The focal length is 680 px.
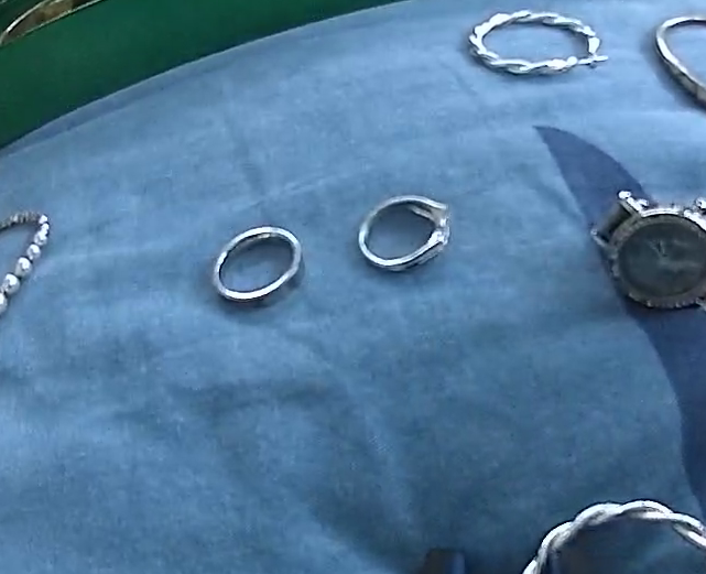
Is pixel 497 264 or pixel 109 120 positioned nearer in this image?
pixel 497 264

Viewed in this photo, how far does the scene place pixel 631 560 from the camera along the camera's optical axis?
0.319ft

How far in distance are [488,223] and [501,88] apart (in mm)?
56

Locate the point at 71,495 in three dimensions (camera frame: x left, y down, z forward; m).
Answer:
(0.060, 0.039, 0.126)

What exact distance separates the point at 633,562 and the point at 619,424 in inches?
1.01

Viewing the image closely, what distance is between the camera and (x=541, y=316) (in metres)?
0.13

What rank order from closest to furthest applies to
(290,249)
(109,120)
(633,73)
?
(290,249), (633,73), (109,120)

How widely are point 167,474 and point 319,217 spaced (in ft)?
0.22

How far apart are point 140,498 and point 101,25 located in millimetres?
161

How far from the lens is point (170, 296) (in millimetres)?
153

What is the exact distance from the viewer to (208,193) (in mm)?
174

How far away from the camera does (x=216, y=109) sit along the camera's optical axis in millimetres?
200

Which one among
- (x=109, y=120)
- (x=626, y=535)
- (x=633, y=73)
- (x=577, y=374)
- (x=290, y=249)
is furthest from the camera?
(x=109, y=120)

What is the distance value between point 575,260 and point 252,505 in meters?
0.08

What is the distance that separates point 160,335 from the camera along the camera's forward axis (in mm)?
146

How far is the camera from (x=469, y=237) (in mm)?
146

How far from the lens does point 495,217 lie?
0.15 m

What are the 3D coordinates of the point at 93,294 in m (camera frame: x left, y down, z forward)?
(0.065, 0.000, 0.160)

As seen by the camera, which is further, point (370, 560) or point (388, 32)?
point (388, 32)

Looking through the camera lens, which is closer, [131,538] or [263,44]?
[131,538]

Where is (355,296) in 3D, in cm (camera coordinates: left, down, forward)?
(0.0, 0.2, 14.1)

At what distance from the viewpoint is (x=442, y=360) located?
0.417 feet

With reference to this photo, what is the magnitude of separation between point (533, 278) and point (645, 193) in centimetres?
3.9
